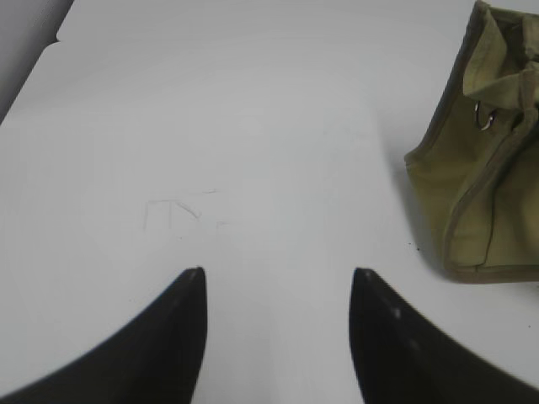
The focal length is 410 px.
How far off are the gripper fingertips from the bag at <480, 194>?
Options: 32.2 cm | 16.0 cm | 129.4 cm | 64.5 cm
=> 16.0 cm
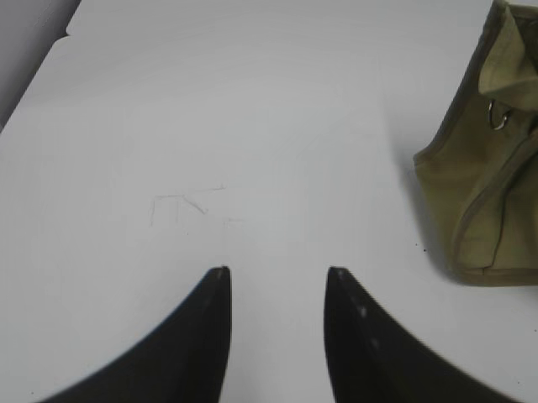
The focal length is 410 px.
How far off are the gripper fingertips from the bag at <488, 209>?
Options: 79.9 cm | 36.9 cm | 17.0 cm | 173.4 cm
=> 17.0 cm
